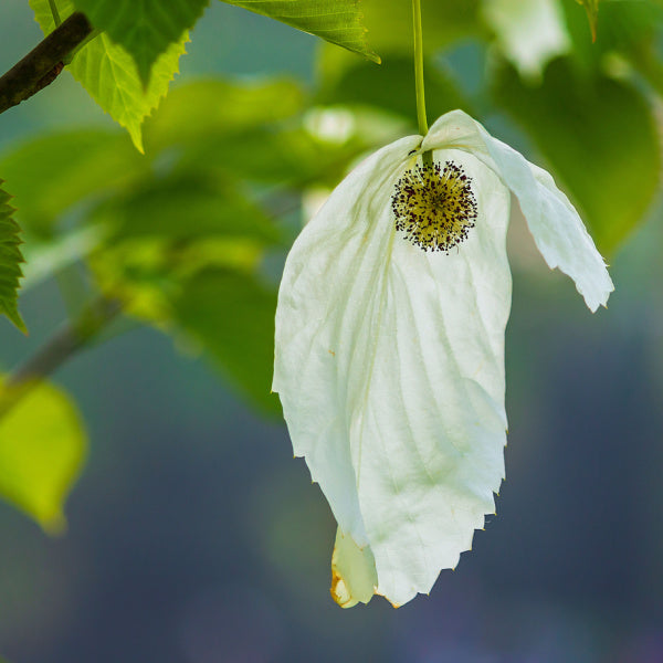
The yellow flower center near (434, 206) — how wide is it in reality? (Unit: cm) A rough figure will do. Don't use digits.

Two centimetres

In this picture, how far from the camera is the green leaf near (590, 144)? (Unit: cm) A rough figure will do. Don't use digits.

Forty-nine centimetres

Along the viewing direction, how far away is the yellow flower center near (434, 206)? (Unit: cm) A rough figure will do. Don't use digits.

Twenty-eight centimetres

